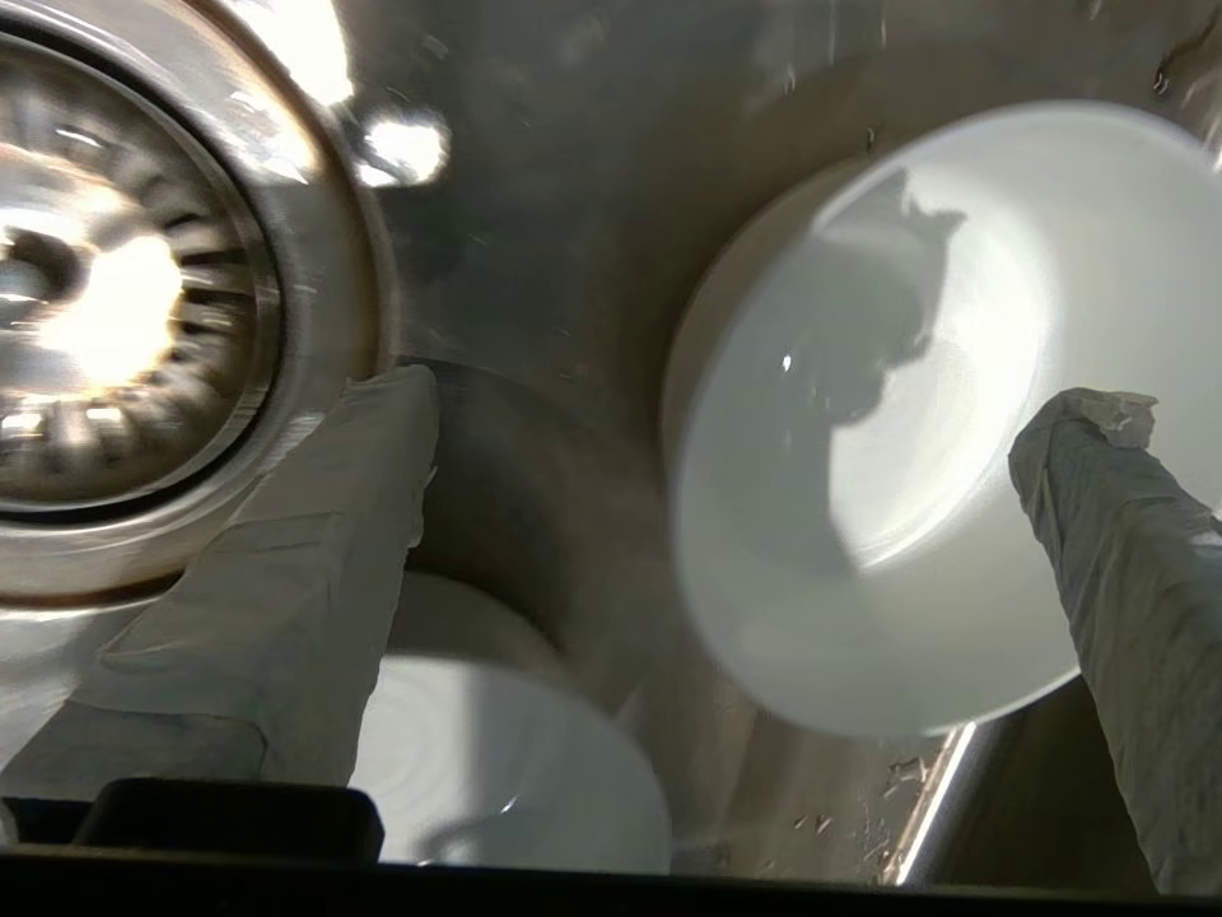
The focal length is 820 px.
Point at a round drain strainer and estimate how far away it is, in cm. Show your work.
Position in the image: (60, 288)
Opposite edges: (58, 56), (58, 508)
Apparent span = 508 - 56 = 452 px
Real span ~ 7.8 cm
Depth = focal length * real span / apparent span = 820 * 7.8 / 452 = 14.2 cm
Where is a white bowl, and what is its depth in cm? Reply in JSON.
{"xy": [1034, 259], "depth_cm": 18.3}
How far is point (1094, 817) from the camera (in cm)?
21.4
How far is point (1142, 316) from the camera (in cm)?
17.6
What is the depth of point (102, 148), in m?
0.134
